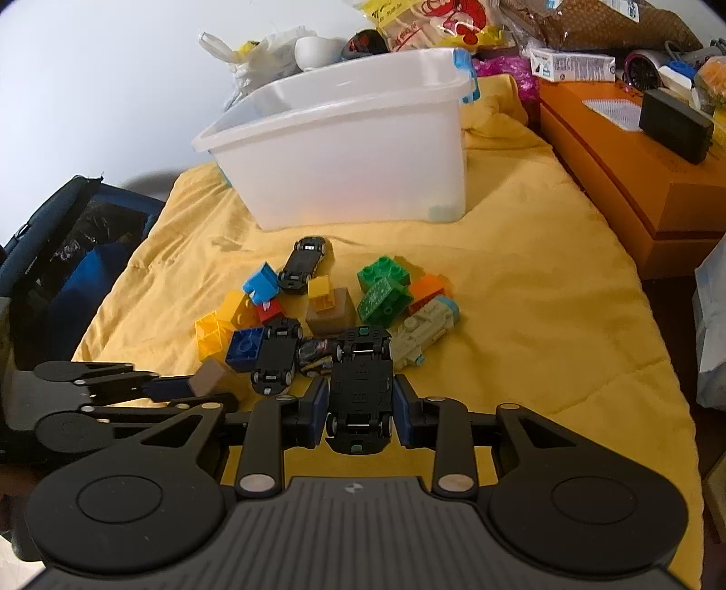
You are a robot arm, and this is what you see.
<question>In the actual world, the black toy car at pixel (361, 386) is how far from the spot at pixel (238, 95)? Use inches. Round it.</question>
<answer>28</answer>
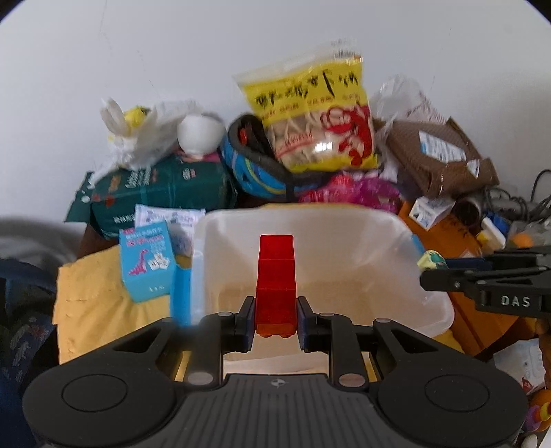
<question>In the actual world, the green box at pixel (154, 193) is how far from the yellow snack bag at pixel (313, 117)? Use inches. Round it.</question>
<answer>13</answer>
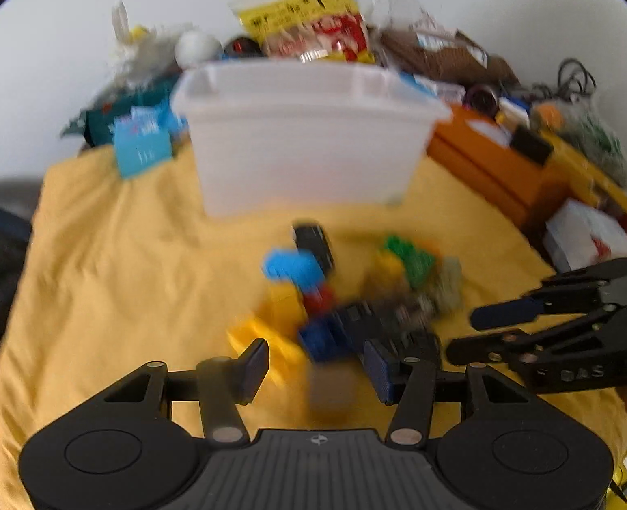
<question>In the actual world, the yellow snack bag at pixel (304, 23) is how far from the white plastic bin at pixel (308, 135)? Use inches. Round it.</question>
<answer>17</answer>
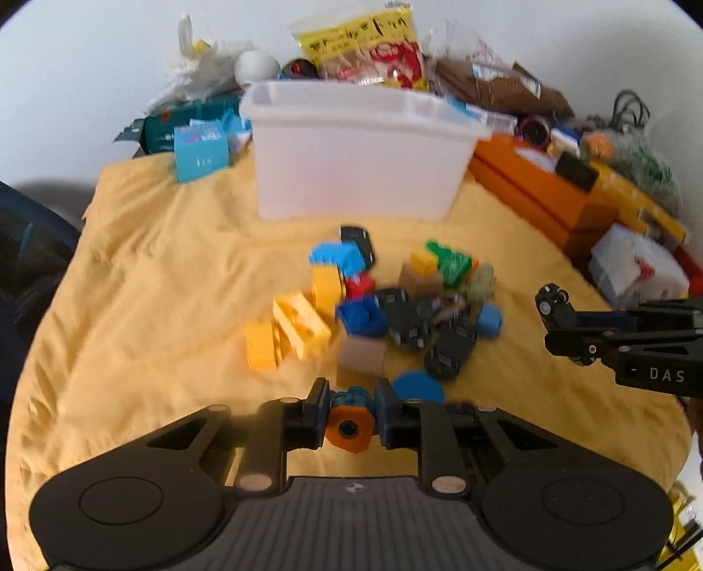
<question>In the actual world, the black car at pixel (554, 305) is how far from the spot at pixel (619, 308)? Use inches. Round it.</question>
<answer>10</answer>
